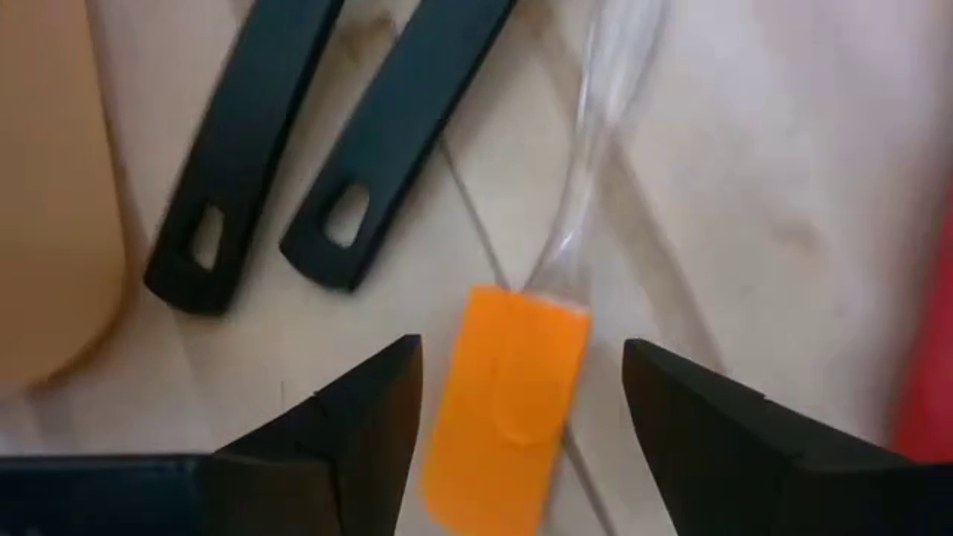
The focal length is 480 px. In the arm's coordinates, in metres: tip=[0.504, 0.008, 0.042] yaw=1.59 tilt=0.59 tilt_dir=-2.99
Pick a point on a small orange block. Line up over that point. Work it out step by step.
Small orange block: at (507, 395)
Where the gripper would land: (525, 363)
Offset right in the image ≈ -0.005 m
Offset up in the image ≈ -0.008 m
Image right, in the arm's axes = (cos(yaw), sin(yaw)) = (cos(1.59), sin(1.59)) = (-0.019, 1.000)
Image up, in the arm's axes = (-sin(yaw), cos(yaw)) = (-1.000, -0.019)
Move = offset right × image right + offset up × image up = -0.005 × (-0.019, 1.000) + (-0.008) × (-1.000, -0.019) = (0.008, -0.005) m
New position = tip + move = (0.504, 0.008) + (0.008, -0.005) = (0.512, 0.003) m
Distance to move = √(0.008² + (-0.005)²) = 0.009 m
Lined up before the move (within 0.02 m)? 0.009 < 0.02, so yes
